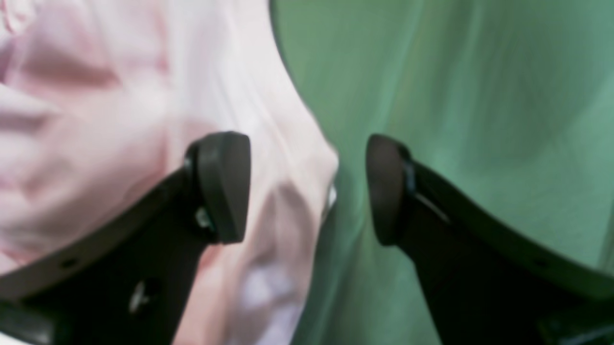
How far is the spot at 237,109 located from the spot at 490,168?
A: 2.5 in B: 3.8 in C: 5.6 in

C

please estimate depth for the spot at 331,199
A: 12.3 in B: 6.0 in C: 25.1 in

B

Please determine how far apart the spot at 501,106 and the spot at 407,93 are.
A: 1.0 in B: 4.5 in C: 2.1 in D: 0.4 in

C

